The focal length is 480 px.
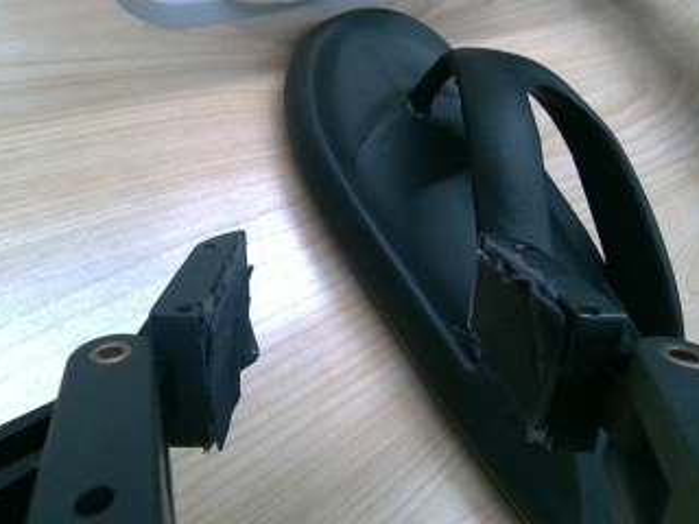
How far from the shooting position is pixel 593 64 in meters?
0.332

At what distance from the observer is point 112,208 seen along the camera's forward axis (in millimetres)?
162

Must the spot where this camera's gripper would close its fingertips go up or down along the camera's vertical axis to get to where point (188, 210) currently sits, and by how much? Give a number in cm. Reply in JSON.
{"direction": "up", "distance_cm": 2.1}

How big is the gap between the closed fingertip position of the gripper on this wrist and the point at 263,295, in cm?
7.0

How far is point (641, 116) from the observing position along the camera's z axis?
1.086 ft

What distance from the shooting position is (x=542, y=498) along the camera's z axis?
164 mm

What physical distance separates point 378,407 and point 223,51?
0.545 feet

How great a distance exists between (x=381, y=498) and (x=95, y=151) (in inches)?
6.32

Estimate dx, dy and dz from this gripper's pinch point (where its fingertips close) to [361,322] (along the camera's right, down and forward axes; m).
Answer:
(0.003, 0.021, 0.074)

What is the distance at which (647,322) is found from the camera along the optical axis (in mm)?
213

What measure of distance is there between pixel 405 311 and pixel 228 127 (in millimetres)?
104

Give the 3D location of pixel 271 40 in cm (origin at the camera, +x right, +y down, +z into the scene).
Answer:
(-3.7, -10.6, 22.3)

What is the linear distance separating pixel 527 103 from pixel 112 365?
6.68 inches

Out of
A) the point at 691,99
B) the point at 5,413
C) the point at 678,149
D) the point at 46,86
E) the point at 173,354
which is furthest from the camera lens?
the point at 691,99

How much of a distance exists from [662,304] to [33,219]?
245 mm

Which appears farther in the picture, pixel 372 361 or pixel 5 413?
pixel 372 361

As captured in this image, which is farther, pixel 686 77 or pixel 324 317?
pixel 686 77

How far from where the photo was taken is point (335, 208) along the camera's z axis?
18.2 centimetres

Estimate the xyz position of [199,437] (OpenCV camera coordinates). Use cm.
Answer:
(-2.5, 2.9, 7.7)

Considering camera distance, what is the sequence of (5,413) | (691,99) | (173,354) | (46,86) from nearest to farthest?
(173,354) → (5,413) → (46,86) → (691,99)

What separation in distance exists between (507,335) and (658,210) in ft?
0.846

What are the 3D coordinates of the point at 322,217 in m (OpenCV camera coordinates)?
(-0.012, -0.019, 0.197)

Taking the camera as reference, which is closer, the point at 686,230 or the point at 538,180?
the point at 538,180

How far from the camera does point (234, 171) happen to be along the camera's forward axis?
188mm

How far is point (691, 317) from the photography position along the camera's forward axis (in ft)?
0.885

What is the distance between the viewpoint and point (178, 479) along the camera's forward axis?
14.0 cm

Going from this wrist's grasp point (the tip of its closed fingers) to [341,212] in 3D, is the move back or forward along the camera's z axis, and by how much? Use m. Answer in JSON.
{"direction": "forward", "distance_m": 0.068}
